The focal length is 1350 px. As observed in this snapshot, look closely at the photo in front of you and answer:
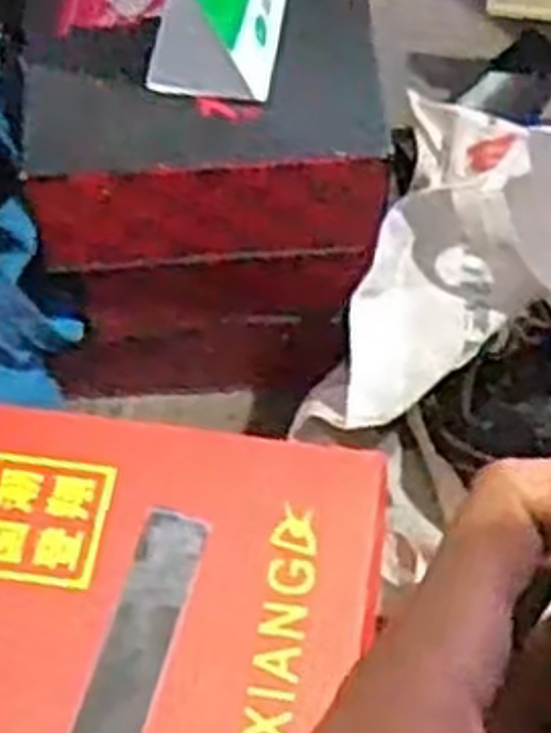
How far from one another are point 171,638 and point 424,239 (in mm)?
234

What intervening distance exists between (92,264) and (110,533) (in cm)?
13.3

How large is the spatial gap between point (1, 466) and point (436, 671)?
16.05 inches

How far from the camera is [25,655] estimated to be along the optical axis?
2.048ft

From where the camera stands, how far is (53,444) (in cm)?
66.9

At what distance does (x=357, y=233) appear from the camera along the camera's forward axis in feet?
2.147

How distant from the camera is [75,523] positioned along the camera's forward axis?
0.650 meters

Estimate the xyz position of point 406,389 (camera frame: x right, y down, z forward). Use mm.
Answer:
(65, 12, 675)

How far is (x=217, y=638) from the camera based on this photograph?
2.084 feet

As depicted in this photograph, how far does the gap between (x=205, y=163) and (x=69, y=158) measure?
0.063 metres

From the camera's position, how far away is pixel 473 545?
0.998ft

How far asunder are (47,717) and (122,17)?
1.084ft

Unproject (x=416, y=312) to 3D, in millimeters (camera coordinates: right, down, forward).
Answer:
(71, -27, 677)

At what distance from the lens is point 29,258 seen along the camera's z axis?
649 millimetres

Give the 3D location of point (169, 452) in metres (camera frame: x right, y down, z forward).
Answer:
(-0.051, 0.042, 0.656)

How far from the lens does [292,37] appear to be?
0.646m

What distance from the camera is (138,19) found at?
0.656 meters

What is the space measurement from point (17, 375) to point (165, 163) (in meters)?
0.150
